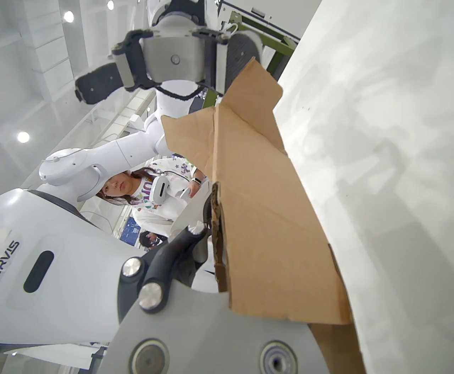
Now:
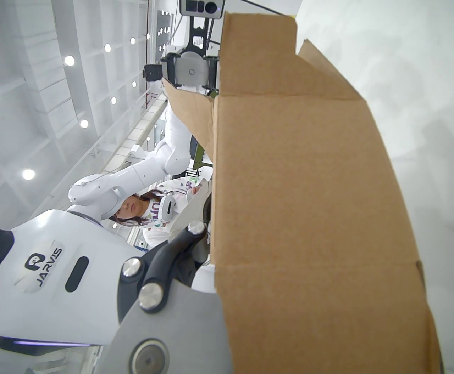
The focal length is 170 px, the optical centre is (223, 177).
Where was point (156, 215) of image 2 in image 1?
[147, 196]
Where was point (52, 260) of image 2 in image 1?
[7, 256]
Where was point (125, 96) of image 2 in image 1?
hidden
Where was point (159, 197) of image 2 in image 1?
[152, 177]
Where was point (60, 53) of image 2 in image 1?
[59, 8]
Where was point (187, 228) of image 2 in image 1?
on the gripper
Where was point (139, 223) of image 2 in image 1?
[128, 201]
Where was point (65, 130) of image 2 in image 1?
[62, 93]
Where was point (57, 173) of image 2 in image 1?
[52, 138]
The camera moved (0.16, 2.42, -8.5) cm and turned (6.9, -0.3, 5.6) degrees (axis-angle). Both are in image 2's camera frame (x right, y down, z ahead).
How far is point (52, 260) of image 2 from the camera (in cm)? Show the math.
Match in image 1: (7, 256)
Lens distortion: too large to triangulate
Depth by eye ≈ 29.6 cm
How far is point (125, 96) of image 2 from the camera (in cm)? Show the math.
Match in image 1: hidden, so can't triangulate
Depth by eye ≈ 589.4 cm
